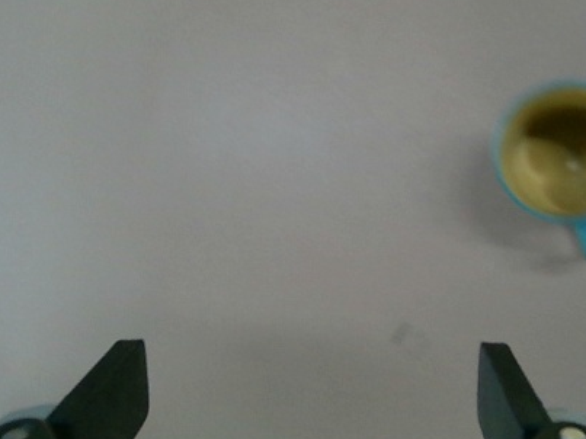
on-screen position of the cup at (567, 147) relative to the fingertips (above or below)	above
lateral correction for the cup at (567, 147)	right
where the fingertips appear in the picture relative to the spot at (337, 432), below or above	above
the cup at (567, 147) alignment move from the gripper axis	6.4 in right, then 2.1 in up
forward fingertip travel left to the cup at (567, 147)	9.2 in
